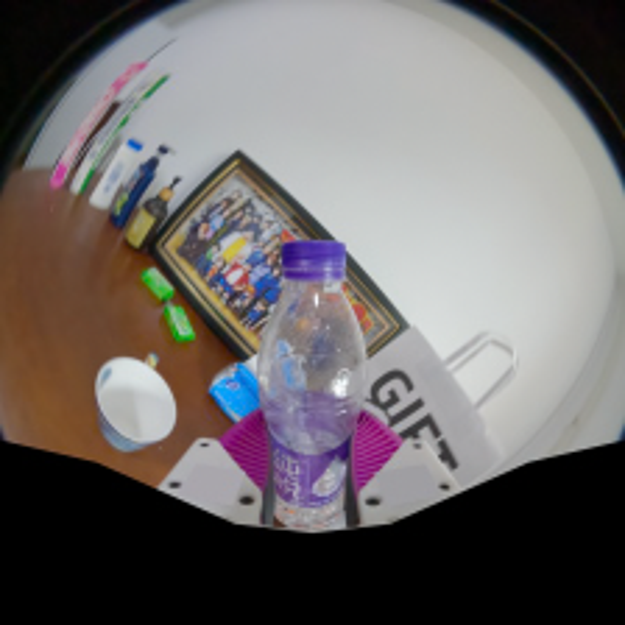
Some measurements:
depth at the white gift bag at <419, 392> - 358 millimetres
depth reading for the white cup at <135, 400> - 220 millimetres
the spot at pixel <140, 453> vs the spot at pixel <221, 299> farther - The spot at pixel <221, 299>
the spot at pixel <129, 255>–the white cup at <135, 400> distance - 392 millimetres
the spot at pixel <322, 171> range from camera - 531 millimetres
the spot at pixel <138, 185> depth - 405 millimetres
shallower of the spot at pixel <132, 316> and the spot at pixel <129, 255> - The spot at pixel <132, 316>
